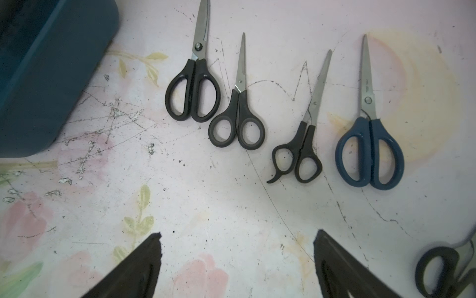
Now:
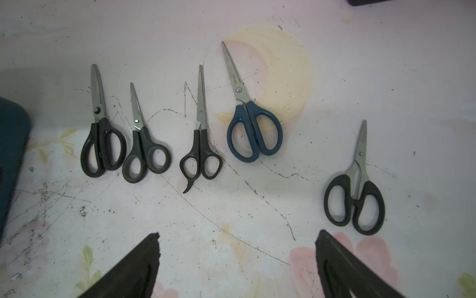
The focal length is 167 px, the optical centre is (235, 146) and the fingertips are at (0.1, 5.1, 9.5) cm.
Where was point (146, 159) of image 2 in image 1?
[239, 127]
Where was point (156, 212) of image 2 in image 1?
[229, 187]
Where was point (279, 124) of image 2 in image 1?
[402, 161]
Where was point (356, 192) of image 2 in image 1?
[459, 272]
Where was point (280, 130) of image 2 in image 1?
[401, 169]
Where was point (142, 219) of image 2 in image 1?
[212, 186]
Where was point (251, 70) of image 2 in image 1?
[386, 83]
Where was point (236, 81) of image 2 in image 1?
[368, 89]
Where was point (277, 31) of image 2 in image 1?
[434, 53]
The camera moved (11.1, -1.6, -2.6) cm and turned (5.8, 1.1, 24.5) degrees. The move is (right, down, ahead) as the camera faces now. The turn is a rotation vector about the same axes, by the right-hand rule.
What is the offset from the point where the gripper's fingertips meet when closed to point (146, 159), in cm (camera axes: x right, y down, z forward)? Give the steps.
Same point in image 1: (239, 127)
Lens distortion: small
Without the rotation = (239, 127) rotated by (-5.8, -1.1, -24.5) degrees = (231, 144)
Parallax in x = 231 - 146 = 85 px
Pixels from centre = 231 - 235 = -4 px
Depth = (focal length * move right - pixels from centre * move ahead) / parallax = (167 * 11.1 - (-4) * (-2.6)) / 85 = (1853.7 - 10.4) / 85 = 1843.3 / 85 = 21.7 cm
Right of the camera ≈ -11.6 cm
Down from the camera ≈ 1.5 cm
From the fingertips = (right, down, depth) - fingertips = (-11.6, 1.5, 21.7) - (0.1, 5.1, 9.5) = (-11.7, -3.6, 12.2) cm
Between the fingers? no
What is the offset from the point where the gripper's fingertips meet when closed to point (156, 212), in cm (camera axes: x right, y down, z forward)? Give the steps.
Same point in image 1: (229, 187)
Lens distortion: small
Without the rotation = (229, 187) rotated by (-5.8, -1.1, -24.5) degrees = (247, 204)
Parallax in x = 247 - 156 = 91 px
Pixels from centre = 247 - 235 = 12 px
Depth = (focal length * move right - pixels from centre * move ahead) / parallax = (167 * 11.1 - 12 * (-2.6)) / 91 = (1853.7 - (-31.2)) / 91 = 1884.9 / 91 = 20.7 cm
Right of the camera ≈ -9.9 cm
Down from the camera ≈ 7.6 cm
From the fingertips = (right, down, depth) - fingertips = (-9.9, 7.6, 20.7) - (0.1, 5.1, 9.5) = (-10.0, 2.5, 11.2) cm
Between the fingers? no
